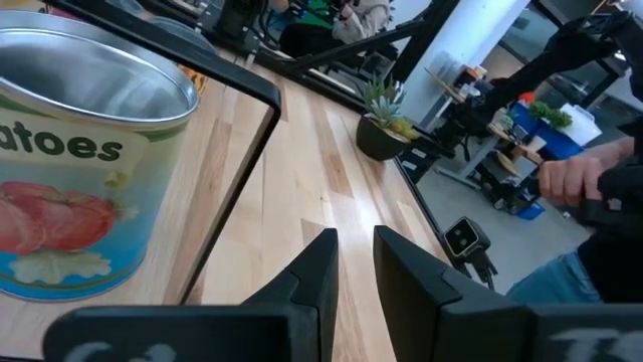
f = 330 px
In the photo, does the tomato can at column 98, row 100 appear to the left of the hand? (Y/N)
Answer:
Y.
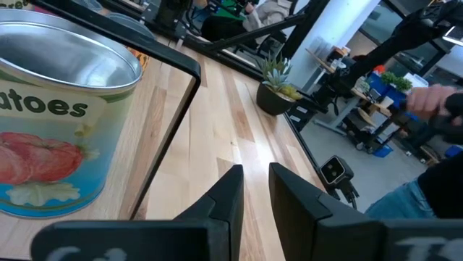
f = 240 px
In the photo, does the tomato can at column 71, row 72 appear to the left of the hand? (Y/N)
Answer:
Y.
